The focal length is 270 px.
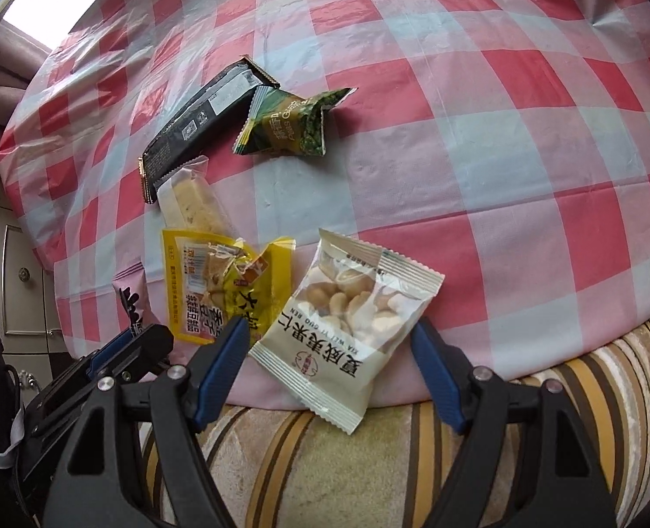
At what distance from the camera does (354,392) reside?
4.14 inches

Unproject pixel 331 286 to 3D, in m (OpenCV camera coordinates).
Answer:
(0.003, 0.010, 0.123)

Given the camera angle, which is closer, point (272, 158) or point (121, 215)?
point (272, 158)

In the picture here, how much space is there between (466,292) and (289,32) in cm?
23.4

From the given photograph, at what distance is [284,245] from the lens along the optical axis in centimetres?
13.5

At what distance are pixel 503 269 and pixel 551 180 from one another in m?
0.060

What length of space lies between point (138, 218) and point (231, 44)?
0.186 metres

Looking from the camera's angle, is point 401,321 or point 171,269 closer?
point 401,321

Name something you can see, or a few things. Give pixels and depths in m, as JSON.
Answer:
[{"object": "yellow snack packet", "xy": [221, 291], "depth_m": 0.135}, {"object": "white nut packet", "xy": [348, 322], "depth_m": 0.114}, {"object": "green pea packet", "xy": [291, 123], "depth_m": 0.127}, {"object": "striped cushion", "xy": [370, 466], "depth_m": 0.091}]

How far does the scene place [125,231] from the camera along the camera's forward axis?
0.640 ft

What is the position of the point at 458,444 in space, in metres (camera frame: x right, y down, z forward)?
(0.056, 0.078, 0.085)

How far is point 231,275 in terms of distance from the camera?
13.2cm

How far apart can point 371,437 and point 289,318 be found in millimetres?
69

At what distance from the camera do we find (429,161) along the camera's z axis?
124mm

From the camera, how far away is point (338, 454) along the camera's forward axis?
10.1 centimetres

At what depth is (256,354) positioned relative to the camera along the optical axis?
127mm

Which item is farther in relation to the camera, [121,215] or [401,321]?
[121,215]

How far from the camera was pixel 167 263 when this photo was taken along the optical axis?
0.483ft
